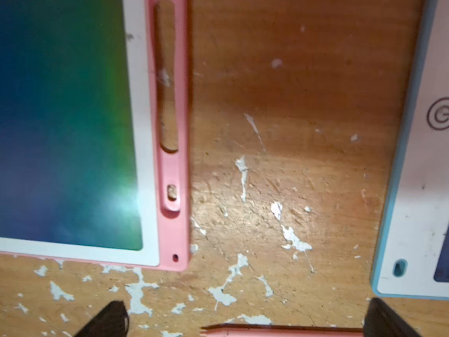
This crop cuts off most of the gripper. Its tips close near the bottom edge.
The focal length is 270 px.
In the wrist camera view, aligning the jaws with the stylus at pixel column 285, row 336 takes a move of 2.2 centimetres to the right and 7.3 centimetres down.
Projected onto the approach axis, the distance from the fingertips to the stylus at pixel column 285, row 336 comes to 4.0 centimetres.
